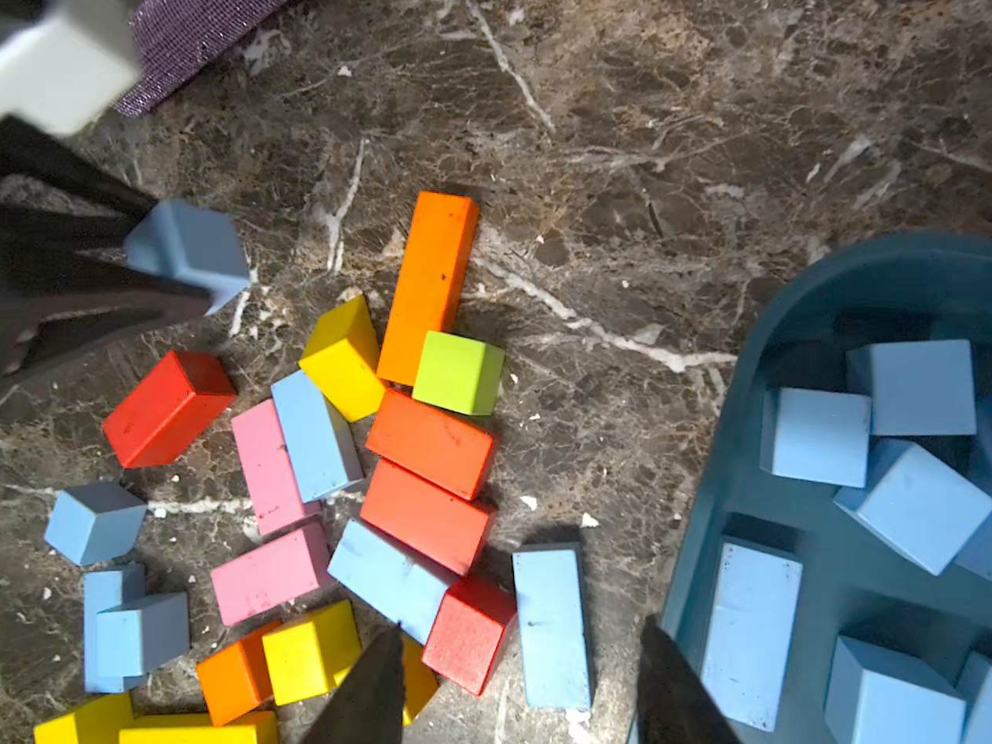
Prompt: Along the approach direction, how far must the gripper still advance to reach the tray located at (990,296)? Tell me briefly.
Response: Still 0.098 metres.

Prompt: to point at the tray located at (990,296) how must the gripper move in left right and up down
Answer in a sentence.
Response: I'd say 0.152 metres right and 0.028 metres up.

